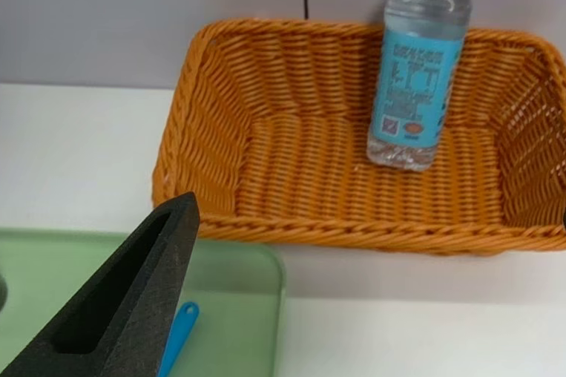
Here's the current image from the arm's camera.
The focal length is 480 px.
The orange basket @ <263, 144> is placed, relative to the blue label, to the left in this shot.
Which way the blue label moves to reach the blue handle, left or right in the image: left.
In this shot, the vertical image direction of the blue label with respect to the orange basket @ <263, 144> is up.
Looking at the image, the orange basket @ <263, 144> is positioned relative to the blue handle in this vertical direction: up.
